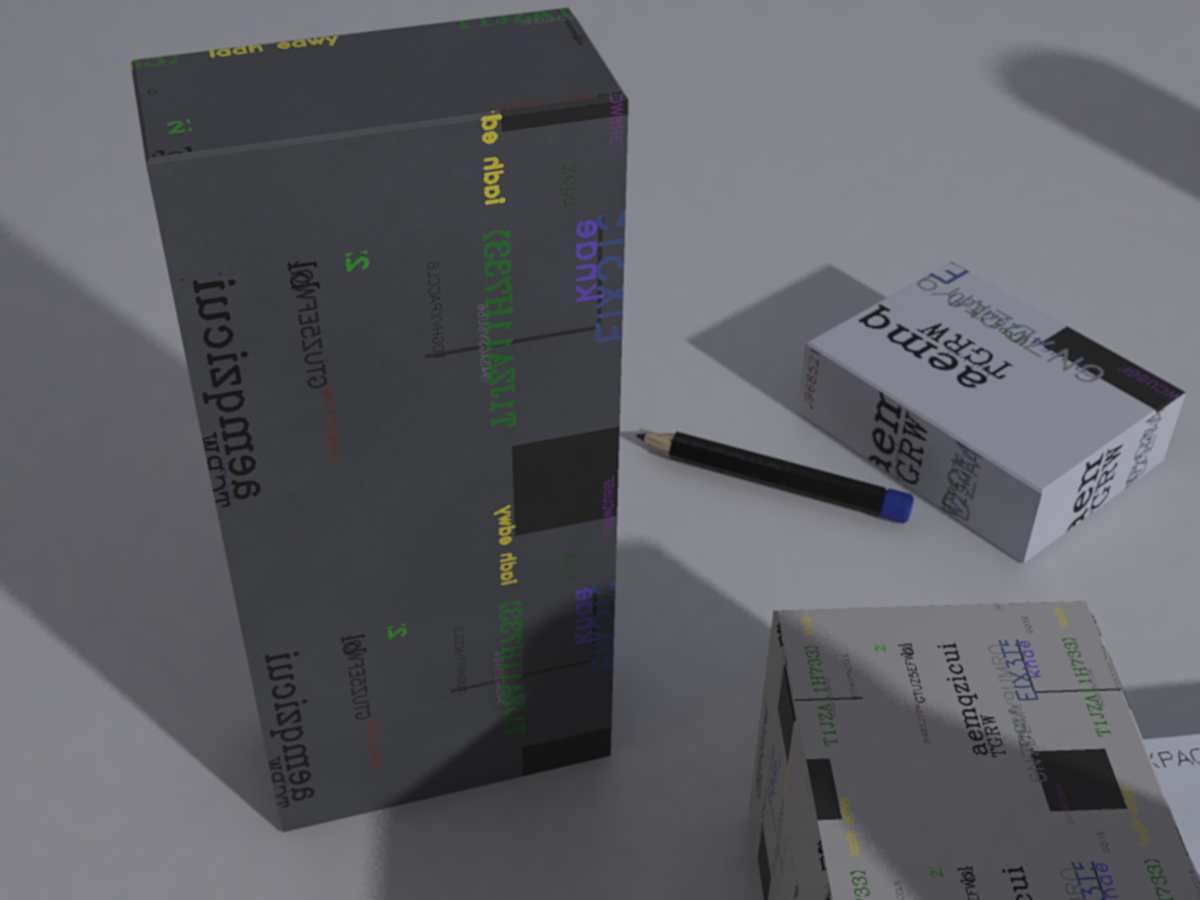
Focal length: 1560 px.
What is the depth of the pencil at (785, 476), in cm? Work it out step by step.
Actual size ~ 8.6 cm
Edges: (636, 436), (911, 510)
Apparent size = sqrt((911 - 636)**2 + (510 - 436)**2) = 285 px
Distance = focal length * actual size / apparent size = 1560 * 8.6 / 285 = 47.1 cm
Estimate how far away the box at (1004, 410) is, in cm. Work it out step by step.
Actual size ~ 9.5 cm
Edges: (860, 313), (1122, 490)
Apparent size = sqrt((1122 - 860)**2 + (490 - 313)**2) = 316 px
Distance = focal length * actual size / apparent size = 1560 * 9.5 / 316 = 46.9 cm
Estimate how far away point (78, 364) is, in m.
0.51
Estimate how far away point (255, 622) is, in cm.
32.6
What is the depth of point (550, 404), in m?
0.31
